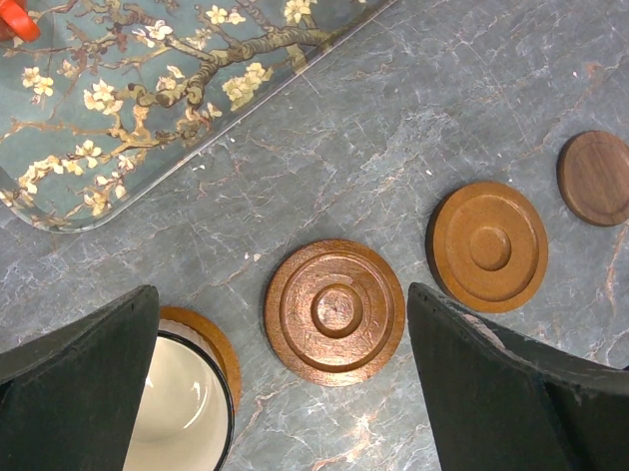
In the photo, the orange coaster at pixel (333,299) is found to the right of the gripper.
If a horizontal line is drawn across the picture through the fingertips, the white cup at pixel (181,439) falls below it.
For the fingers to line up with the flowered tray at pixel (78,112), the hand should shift 0.144 metres to the left.
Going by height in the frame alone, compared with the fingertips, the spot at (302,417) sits lower.
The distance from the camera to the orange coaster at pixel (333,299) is 0.327 metres.
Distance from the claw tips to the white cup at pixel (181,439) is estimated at 0.176 metres.
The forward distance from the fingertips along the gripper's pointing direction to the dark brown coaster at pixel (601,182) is 0.208 metres.
